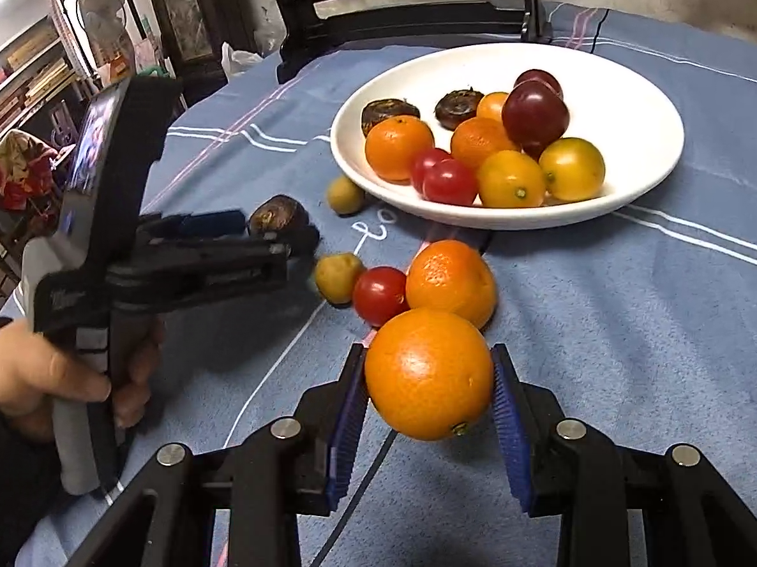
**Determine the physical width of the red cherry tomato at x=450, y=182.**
2.8 cm

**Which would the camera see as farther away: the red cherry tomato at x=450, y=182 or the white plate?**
The white plate

